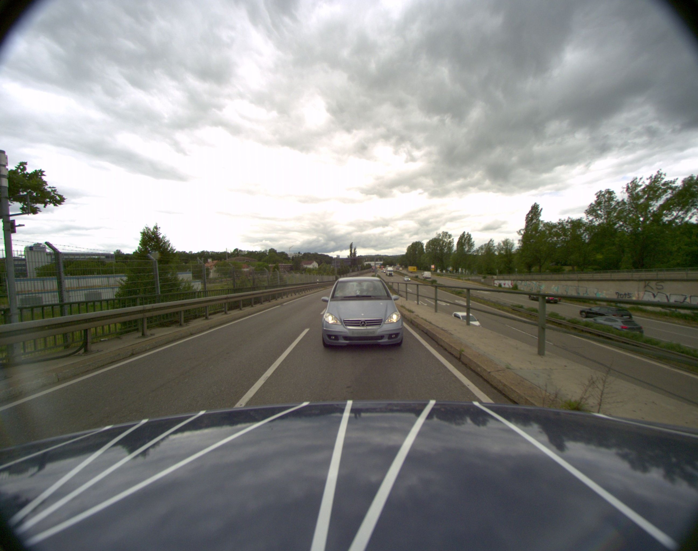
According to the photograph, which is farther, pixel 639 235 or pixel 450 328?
pixel 639 235

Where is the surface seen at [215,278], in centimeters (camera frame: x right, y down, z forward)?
(-608, 0, 1100)

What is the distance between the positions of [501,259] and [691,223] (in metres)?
41.1

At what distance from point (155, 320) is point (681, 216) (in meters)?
71.7

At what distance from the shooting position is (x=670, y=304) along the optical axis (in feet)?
87.3

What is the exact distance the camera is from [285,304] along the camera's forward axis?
53.3 ft

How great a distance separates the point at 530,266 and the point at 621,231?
26.5 m

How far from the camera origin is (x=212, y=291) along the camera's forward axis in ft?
35.5

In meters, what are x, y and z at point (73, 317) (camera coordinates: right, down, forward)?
(-6.21, 0.88, 5.49)

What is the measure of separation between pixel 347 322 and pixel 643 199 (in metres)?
61.1

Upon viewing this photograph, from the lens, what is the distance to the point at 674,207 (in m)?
37.5

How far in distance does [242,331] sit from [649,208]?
72.3 metres

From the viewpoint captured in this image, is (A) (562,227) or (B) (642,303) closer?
(B) (642,303)

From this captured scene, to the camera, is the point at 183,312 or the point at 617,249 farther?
the point at 617,249

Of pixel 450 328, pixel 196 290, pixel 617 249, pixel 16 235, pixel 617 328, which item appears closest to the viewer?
pixel 16 235

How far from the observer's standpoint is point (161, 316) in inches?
261

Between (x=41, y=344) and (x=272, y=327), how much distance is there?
16.7 feet

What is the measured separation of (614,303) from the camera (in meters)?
32.5

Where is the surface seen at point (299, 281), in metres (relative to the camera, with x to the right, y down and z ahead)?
(-5.65, 0.31, 27.05)

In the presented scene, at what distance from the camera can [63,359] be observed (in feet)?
16.5

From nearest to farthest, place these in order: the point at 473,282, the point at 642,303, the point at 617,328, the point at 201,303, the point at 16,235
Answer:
the point at 16,235 → the point at 201,303 → the point at 617,328 → the point at 642,303 → the point at 473,282

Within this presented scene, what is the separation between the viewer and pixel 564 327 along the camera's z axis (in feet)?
75.7

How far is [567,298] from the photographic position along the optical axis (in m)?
34.8
